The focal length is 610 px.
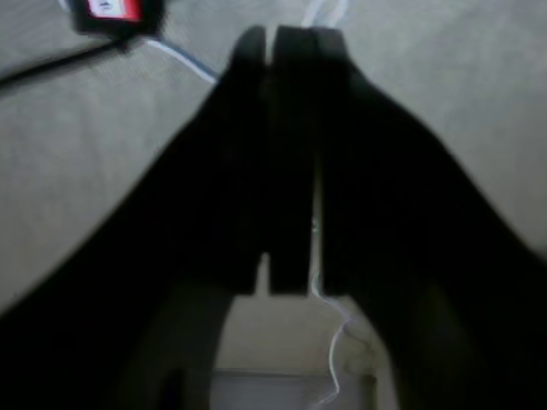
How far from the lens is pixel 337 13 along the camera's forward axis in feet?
1.981

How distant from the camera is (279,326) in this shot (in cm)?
107.3

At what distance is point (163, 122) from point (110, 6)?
0.749 ft

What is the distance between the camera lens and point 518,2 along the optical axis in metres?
0.590

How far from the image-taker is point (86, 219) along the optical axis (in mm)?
885

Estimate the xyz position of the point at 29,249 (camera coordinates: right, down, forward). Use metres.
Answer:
(-0.359, 0.062, 0.935)

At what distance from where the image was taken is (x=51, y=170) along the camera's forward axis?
2.653ft

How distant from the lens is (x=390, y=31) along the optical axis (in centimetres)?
61.9

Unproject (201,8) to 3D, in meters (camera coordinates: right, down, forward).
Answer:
(-0.073, -0.201, 0.606)

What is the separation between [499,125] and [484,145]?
0.036 metres

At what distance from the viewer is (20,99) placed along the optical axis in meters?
0.716

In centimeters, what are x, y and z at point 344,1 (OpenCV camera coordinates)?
(7.2, -20.6, 59.4)

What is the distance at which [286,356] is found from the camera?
1149 millimetres

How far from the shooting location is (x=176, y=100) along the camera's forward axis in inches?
28.35
